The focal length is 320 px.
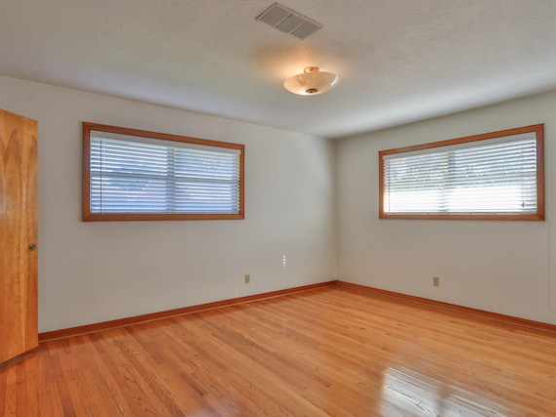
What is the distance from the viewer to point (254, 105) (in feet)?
12.4

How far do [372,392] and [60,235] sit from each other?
3.08 meters

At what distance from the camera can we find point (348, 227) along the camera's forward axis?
5476 mm

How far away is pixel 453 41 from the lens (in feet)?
7.82

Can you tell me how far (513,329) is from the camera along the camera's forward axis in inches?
137

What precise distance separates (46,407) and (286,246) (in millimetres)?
3452

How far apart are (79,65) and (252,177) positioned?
2439mm

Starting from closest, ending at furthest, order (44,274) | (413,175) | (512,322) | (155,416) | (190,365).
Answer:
1. (155,416)
2. (190,365)
3. (44,274)
4. (512,322)
5. (413,175)

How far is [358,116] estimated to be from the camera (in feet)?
13.9

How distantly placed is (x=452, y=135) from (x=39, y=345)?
508cm

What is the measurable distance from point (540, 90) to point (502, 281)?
2.07m

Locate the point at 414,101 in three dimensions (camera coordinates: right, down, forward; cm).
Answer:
(151, -119, 366)

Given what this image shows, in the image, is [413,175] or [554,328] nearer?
[554,328]

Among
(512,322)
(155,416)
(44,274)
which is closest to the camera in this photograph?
(155,416)

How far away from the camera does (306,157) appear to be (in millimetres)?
5242

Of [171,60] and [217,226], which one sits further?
[217,226]

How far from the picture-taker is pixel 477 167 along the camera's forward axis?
13.1 ft

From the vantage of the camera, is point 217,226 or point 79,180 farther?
point 217,226

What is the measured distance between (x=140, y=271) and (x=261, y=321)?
1480 millimetres

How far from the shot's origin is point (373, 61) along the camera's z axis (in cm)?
268

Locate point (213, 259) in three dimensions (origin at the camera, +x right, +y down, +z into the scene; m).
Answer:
(-0.84, 0.66, 4.16)

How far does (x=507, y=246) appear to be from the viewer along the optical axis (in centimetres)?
374

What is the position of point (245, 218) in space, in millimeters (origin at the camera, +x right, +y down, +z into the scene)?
(-454, 136, 4489)
